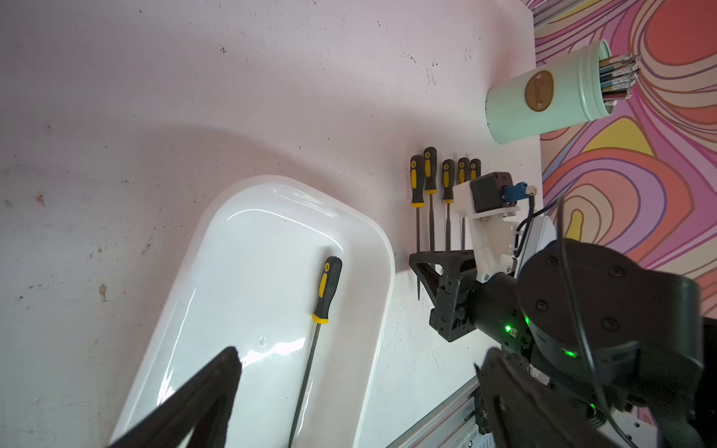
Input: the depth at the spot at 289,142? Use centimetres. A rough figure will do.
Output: ~25 cm
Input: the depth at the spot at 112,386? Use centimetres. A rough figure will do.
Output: ~17 cm
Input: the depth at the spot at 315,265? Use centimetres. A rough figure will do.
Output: ~26 cm
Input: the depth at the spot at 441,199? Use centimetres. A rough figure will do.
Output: ~38 cm
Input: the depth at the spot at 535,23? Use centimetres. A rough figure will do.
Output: ~64 cm
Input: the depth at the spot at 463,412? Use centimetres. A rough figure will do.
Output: ~40 cm
